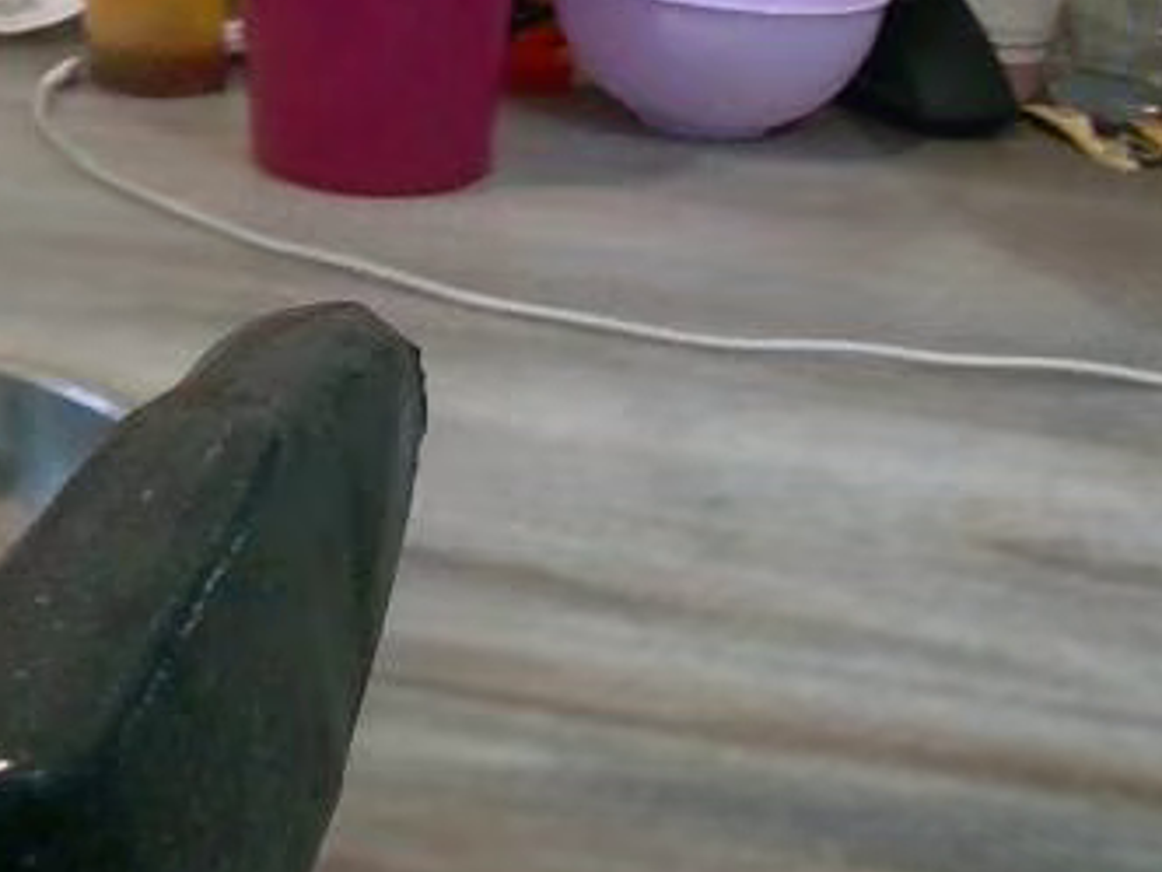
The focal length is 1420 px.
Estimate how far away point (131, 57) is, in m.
0.522
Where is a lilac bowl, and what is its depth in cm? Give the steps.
Pixel: (722, 40)
Edges: (561, 22), (867, 53)
Span in pixels = sqrt((867 - 561)**2 + (53 - 22)**2) = 308 px
Physical span ~ 11.8 cm
Distance from the camera = focal length * physical span / span in pixels = 1420 * 11.8 / 308 = 54.4 cm
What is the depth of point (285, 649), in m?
0.075
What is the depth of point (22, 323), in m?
0.358
